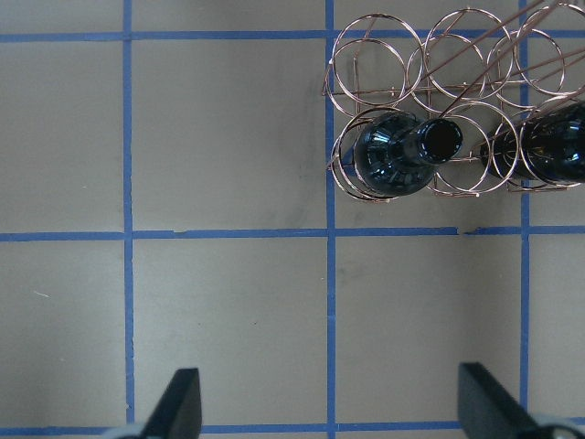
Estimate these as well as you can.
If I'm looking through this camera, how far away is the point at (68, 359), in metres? About 0.511 m.
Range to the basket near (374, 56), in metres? The depth is 0.511 m.
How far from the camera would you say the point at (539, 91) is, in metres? Roughly 0.514 m.
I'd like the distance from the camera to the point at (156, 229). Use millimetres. It's roughly 510 mm from the lens.
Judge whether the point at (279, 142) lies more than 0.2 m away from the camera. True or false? true
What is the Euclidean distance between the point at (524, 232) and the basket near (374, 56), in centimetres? About 28.3 cm apart.
